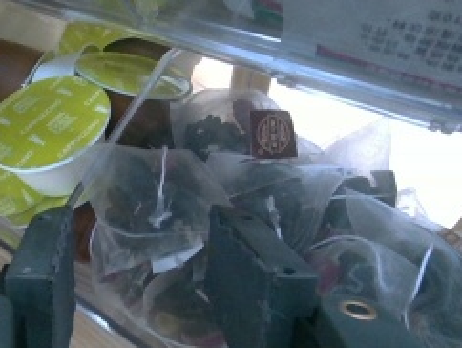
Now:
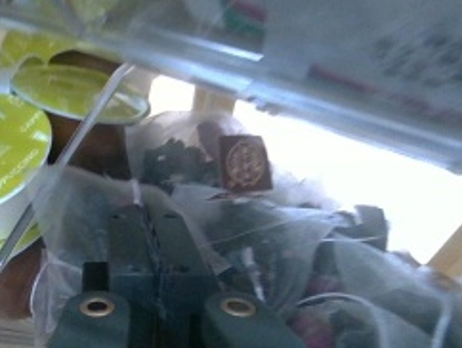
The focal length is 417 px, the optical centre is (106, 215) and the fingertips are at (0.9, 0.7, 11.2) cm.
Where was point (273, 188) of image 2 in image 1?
[298, 155]
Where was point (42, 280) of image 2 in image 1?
[96, 234]
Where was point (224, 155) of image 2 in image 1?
[254, 127]
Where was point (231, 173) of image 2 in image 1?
[261, 142]
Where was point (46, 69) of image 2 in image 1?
[103, 56]
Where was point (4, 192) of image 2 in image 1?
[73, 151]
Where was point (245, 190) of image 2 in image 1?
[272, 157]
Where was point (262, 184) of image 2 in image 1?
[287, 152]
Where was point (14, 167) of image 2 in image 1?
[80, 132]
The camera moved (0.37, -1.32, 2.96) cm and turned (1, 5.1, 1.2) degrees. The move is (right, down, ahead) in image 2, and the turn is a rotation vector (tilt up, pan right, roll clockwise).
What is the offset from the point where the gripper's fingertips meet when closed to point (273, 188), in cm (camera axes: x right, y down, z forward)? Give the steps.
In image 1: (298, 155)
Lens distortion: small
With the camera's turn undone = (298, 155) rotated by (-1, -5.1, -1.2) degrees = (253, 161)
Shift in y = 161 − 188 = -27 px
Pixels from centre = 161 − 215 = -54 px
Depth = (focal length × move down − pixels from centre × move ahead) / shift = (417 × (-1.32) − (-54) × 2.96) / (-27) = (-550.44 − (-159.84)) / (-27) = -390.6 / (-27) = 14.5 cm
Right of the camera = (x − centre x) × depth / focal length = (273 − 106) × 14.5 / 417 = 5.8 cm
Down from the camera = (y − centre y) × depth / focal length = (188 − 215) × 14.5 / 417 = -0.9 cm
Offset = (right, down, depth) − fingertips = (5.8, -0.9, 14.5) − (0.9, 0.7, 11.2) = (4.9, -1.6, 3.3) cm
Between the fingers? no
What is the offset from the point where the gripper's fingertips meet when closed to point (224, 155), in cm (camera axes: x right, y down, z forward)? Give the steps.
In image 1: (254, 127)
Lens distortion: small
With the camera's turn undone = (254, 127) rotated by (-1, -5.1, -1.2) degrees = (211, 134)
Shift in y = 134 − 155 = -21 px
Pixels from centre = 134 − 215 = -81 px
Depth = (focal length × move down − pixels from centre × move ahead) / shift = (417 × (-1.32) − (-81) × 2.96) / (-21) = (-550.44 − (-239.76)) / (-21) = -310.68 / (-21) = 14.8 cm
Right of the camera = (x − centre x) × depth / focal length = (224 − 106) × 14.8 / 417 = 4.2 cm
Down from the camera = (y − centre y) × depth / focal length = (155 − 215) × 14.8 / 417 = -2.1 cm
Offset = (right, down, depth) − fingertips = (4.2, -2.1, 14.8) − (0.9, 0.7, 11.2) = (3.3, -2.8, 3.6) cm
Between the fingers? no
